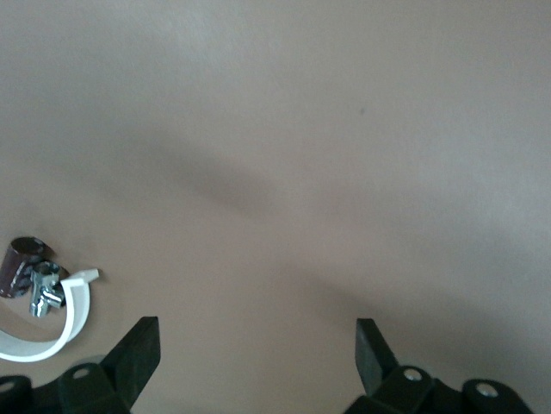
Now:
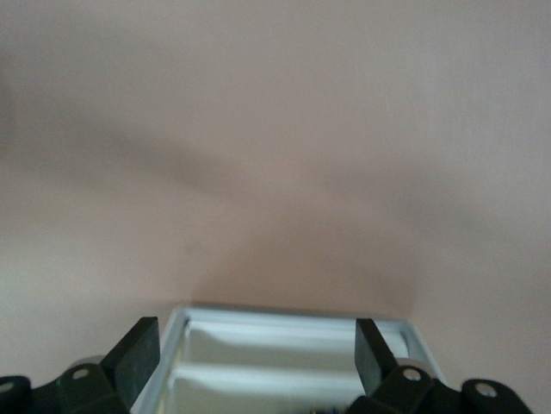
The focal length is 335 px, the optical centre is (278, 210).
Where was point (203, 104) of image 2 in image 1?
[289, 337]
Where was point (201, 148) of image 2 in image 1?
[281, 370]
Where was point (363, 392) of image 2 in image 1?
on the gripper
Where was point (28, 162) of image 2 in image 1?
hidden
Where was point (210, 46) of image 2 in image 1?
[303, 295]
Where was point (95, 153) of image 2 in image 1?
[185, 360]
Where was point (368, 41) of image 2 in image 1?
[448, 307]
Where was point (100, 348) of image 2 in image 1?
out of view
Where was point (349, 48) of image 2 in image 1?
[429, 310]
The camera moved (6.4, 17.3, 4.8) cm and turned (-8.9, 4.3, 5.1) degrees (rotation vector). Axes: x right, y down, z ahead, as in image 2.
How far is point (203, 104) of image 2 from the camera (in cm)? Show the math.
Same point in image 1: (289, 337)
Lens distortion: small
With the camera's turn undone = (289, 337) rotated by (8.9, -4.3, -5.1) degrees = (272, 280)
Parallax in y = 280 - 104 = 176 px
Pixels from centre = 280 - 210 = 70 px
Depth = (focal length * move down - pixels from centre * move ahead) / parallax = (335 * 17.3 - 70 * 4.8) / 176 = (5795.5 - 336) / 176 = 5459.5 / 176 = 31.0 cm
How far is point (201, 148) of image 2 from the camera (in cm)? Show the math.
Same point in image 1: (281, 370)
Lens distortion: small
With the camera's turn undone = (281, 370) rotated by (8.9, -4.3, -5.1) degrees = (268, 310)
Parallax in y = 310 - 148 = 162 px
Pixels from centre = 310 - 210 = 100 px
Depth = (focal length * move down - pixels from centre * move ahead) / parallax = (335 * 17.3 - 100 * 4.8) / 162 = (5795.5 - 480) / 162 = 5315.5 / 162 = 32.8 cm
